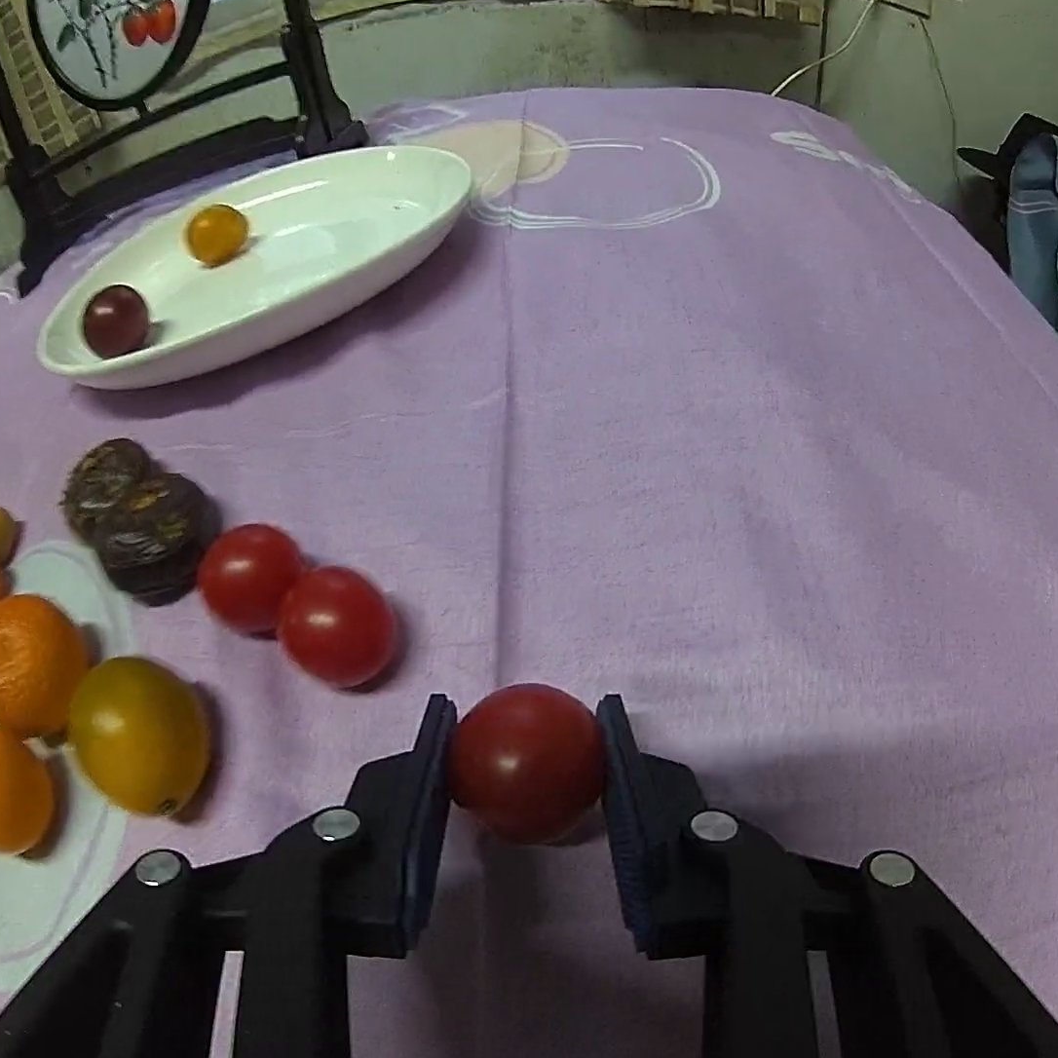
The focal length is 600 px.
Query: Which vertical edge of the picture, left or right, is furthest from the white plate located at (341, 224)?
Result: Right.
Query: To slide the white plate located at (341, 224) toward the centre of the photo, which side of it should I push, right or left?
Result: Left.
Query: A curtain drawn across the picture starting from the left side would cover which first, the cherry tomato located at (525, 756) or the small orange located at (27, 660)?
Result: The small orange.
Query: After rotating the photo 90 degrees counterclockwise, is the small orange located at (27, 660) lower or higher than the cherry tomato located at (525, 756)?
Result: Lower.
